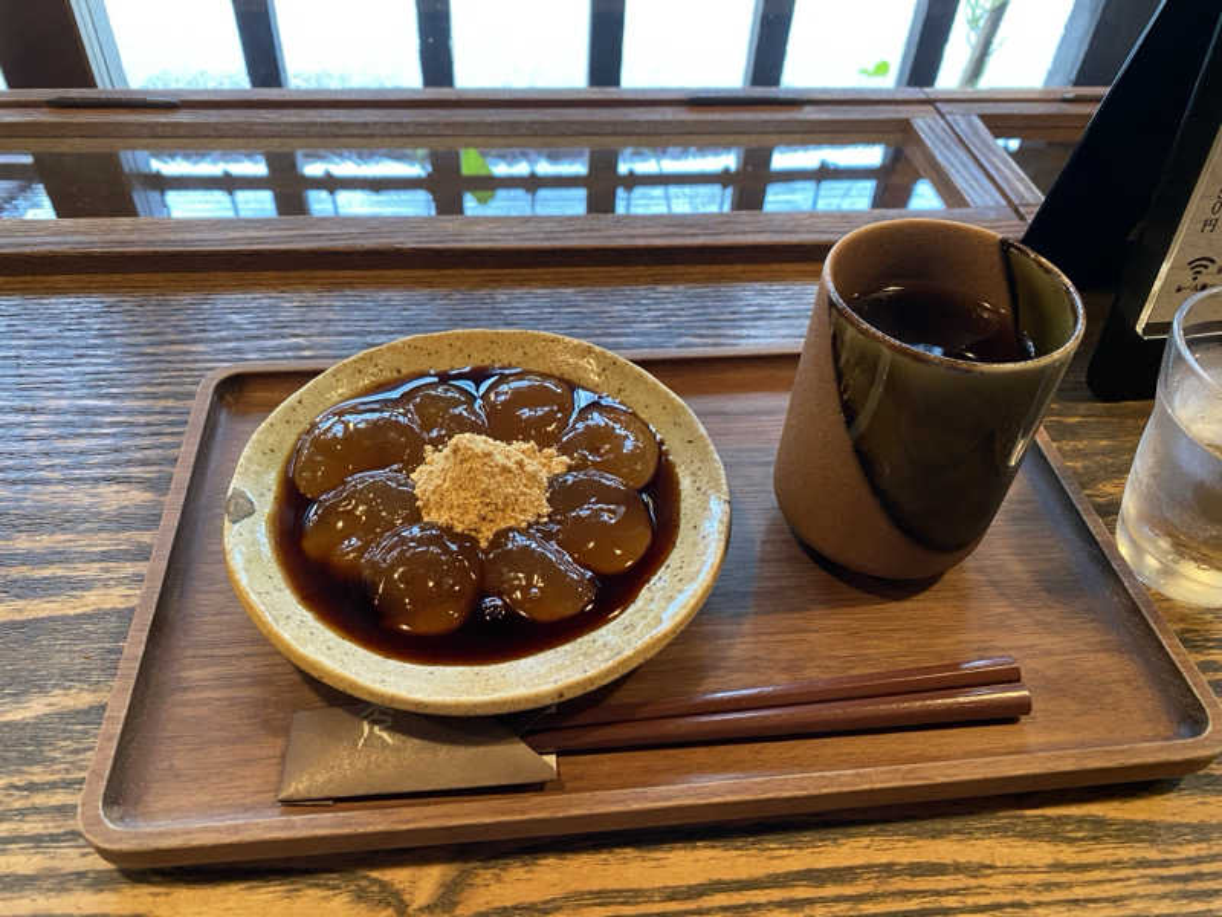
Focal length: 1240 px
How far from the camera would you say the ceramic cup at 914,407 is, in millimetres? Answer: approx. 340 millimetres
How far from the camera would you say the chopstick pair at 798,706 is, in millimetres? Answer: approx. 354 millimetres
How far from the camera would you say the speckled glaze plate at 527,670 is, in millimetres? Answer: approx. 338 millimetres
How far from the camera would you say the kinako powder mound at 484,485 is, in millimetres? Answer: approx. 378 millimetres
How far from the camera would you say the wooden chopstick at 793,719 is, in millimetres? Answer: approx. 350 millimetres
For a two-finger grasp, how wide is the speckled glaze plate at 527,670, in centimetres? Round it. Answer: approx. 15 centimetres
